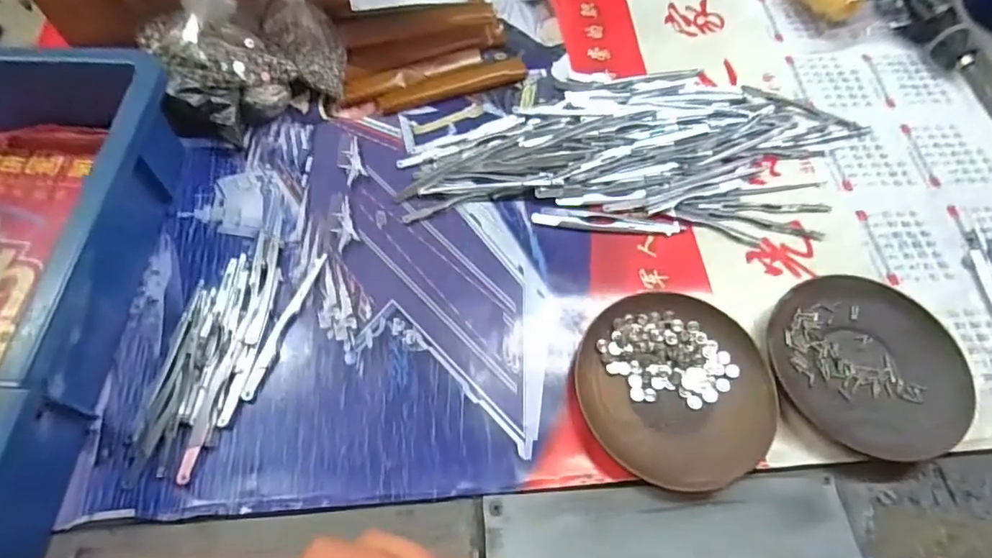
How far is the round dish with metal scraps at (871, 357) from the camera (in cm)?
33.0
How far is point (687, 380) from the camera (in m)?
0.313
